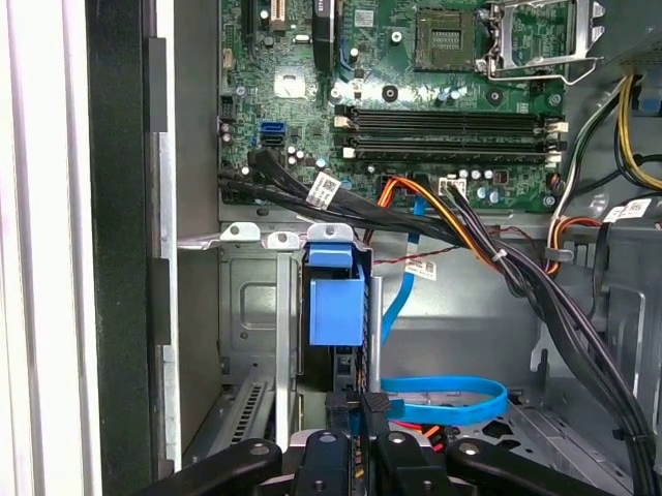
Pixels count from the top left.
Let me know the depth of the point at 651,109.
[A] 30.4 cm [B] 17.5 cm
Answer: A
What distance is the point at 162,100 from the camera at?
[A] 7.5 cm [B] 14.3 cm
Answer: B
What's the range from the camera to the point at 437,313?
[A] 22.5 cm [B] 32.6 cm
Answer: B
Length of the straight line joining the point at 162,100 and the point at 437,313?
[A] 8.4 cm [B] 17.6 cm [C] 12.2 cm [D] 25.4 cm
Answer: D
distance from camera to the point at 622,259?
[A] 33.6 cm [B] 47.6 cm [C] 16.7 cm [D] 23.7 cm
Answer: D
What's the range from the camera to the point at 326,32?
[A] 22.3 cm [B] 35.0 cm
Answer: A
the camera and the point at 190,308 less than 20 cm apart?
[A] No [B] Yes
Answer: A
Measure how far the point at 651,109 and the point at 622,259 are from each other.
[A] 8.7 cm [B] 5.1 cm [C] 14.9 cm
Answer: C
